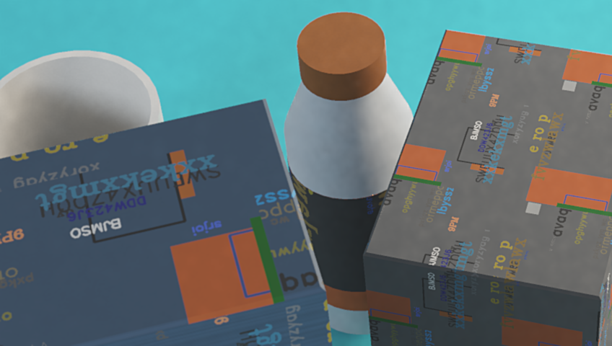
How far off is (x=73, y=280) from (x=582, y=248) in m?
0.203

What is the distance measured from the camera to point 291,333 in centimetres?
34.2

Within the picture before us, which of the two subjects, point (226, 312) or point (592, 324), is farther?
point (592, 324)

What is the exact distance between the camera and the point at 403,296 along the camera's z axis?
0.519 metres

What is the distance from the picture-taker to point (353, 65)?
0.601 meters

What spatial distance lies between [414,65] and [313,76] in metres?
0.190

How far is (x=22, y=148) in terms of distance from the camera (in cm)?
69.0

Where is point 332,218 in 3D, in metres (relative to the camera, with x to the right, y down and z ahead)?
(0.009, 0.016, 0.643)

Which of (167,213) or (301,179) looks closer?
(167,213)

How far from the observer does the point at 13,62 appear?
0.810m

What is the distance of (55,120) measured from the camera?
0.694m

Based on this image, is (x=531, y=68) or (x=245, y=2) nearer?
(x=531, y=68)

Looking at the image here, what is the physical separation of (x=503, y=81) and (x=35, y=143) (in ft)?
0.722

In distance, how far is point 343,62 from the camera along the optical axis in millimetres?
602

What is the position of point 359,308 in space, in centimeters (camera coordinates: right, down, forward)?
(2.0, 5.1, 68.1)

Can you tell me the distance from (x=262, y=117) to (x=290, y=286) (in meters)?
0.044

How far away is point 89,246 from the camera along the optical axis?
346mm

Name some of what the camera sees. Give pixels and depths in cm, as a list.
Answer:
- bottle [343, 151]: 62.0 cm
